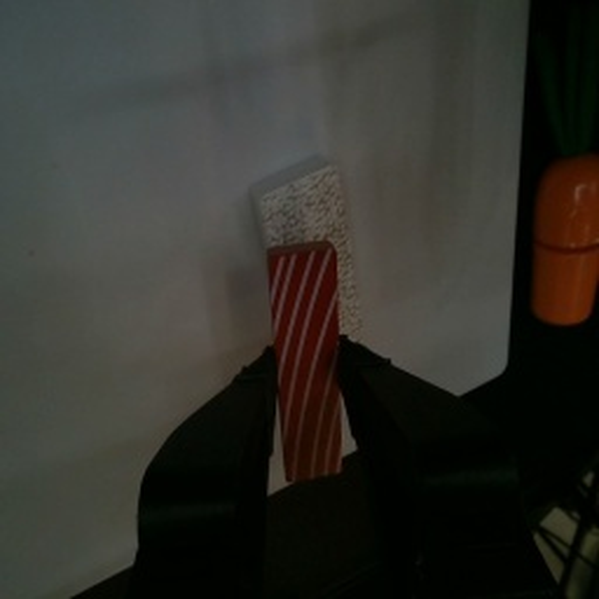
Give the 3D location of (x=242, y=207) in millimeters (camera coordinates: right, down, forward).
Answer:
(-27, -32, 167)

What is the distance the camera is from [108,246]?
15.8 centimetres

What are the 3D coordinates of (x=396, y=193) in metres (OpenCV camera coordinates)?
(0.048, -0.041, 0.183)

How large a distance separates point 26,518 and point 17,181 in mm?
131

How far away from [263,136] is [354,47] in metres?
0.05

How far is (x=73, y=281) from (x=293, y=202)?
0.327 ft

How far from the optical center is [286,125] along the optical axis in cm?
16.1

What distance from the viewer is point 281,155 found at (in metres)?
0.16

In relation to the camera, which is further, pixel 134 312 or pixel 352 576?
pixel 352 576

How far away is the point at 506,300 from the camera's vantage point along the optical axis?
221 millimetres

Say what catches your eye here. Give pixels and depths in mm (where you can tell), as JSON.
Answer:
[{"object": "salmon", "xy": [305, 317]}, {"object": "rice", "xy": [305, 204], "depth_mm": 161}]

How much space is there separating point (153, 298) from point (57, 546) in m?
0.12

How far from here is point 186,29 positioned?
0.14 meters

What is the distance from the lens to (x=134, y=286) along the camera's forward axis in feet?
0.55

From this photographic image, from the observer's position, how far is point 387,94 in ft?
0.55

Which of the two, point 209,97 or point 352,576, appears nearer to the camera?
point 209,97

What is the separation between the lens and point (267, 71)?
0.15m
